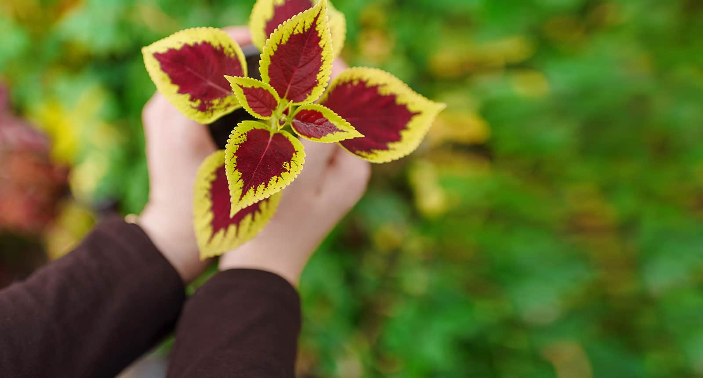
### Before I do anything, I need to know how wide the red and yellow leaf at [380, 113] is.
It measures about 55 mm.

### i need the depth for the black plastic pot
About 415 mm.

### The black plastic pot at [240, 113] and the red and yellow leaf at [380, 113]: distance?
About 104 mm, straight-line.

